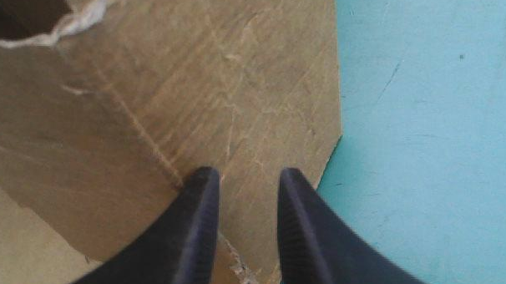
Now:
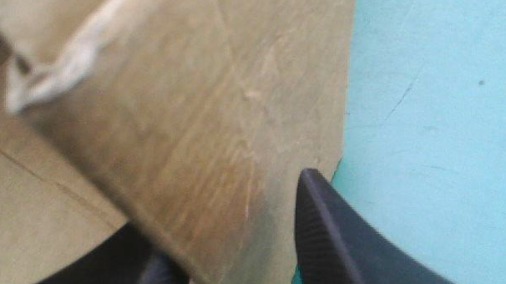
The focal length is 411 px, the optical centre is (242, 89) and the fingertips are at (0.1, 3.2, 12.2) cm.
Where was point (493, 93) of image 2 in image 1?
[474, 65]
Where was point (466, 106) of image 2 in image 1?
[450, 79]
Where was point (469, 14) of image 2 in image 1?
out of view
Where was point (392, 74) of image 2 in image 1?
[379, 58]
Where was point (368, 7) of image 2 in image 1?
[352, 1]
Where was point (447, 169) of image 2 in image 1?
[438, 136]
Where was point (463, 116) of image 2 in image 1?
[449, 88]
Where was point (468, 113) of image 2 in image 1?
[452, 84]
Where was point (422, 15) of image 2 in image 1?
[401, 3]
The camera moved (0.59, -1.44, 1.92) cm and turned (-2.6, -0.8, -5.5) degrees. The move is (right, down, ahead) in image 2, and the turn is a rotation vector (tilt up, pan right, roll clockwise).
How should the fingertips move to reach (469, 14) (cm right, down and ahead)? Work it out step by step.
Match in image 1: out of view, so can't triangulate
Depth by eye ≈ 24.3 cm
Right of the camera ≈ 13.2 cm
Down from the camera ≈ -4.4 cm
Offset = (right, down, depth) − fingertips = (13.2, -4.4, 24.3) − (0.1, 3.2, 12.2) = (13.1, -7.6, 12.1) cm
Between the fingers? no
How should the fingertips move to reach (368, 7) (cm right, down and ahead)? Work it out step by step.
Match in image 1: (352, 1)
Lens distortion: small
Without the rotation = (352, 1) rotated by (2.6, 0.8, 5.5) degrees = (368, -8)
Shift in y = -8 − 7 = -15 px
Pixels from centre = -8 − 89 = -97 px
Depth = (focal length × move down − pixels from centre × move ahead) ÷ shift = (411 × (-1.44) − (-97) × 1.92) ÷ (-15) = (-591.84 − (-186.24)) ÷ (-15) = -405.6 ÷ (-15) = 27.0 cm
Right of the camera ≈ 8.2 cm
Down from the camera ≈ -5.3 cm
Offset = (right, down, depth) − fingertips = (8.2, -5.3, 27.0) − (0.1, 3.2, 12.2) = (8.1, -8.5, 14.8) cm
Between the fingers? no
